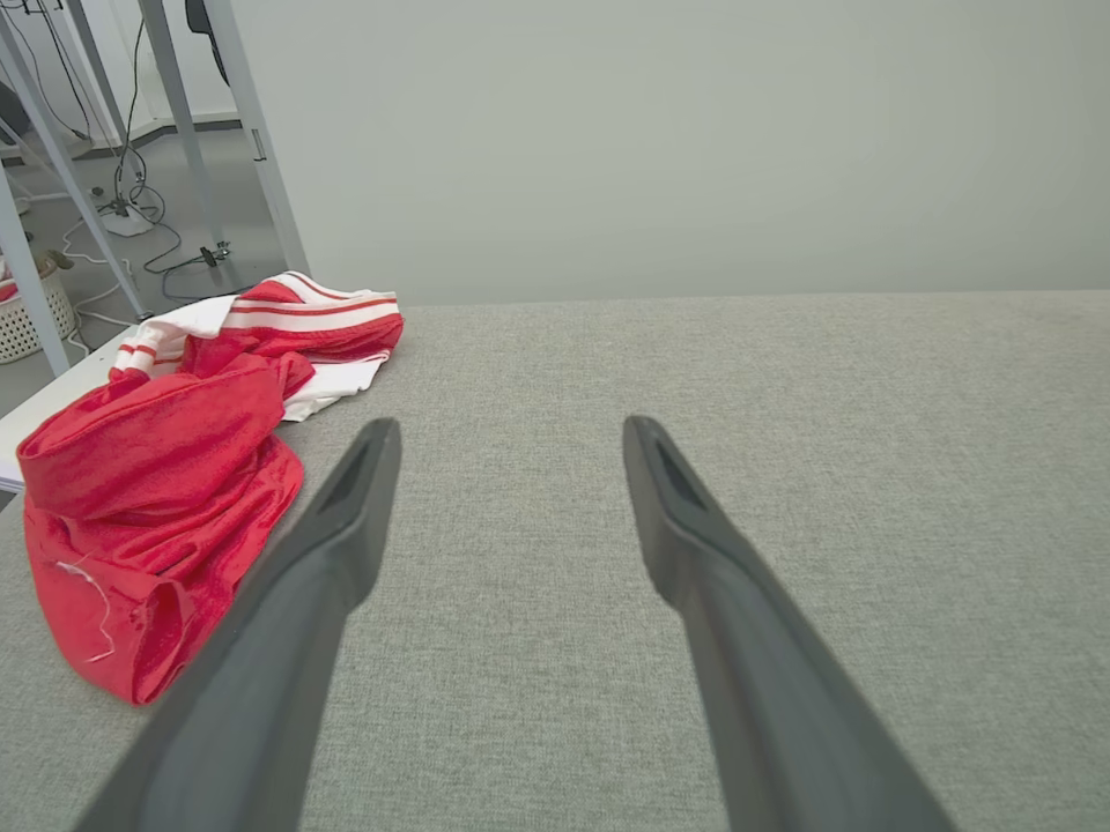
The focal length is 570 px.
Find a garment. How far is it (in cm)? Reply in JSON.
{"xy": [153, 485], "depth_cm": 26.0}
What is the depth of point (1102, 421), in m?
0.288
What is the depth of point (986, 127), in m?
0.522
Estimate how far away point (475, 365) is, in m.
0.378
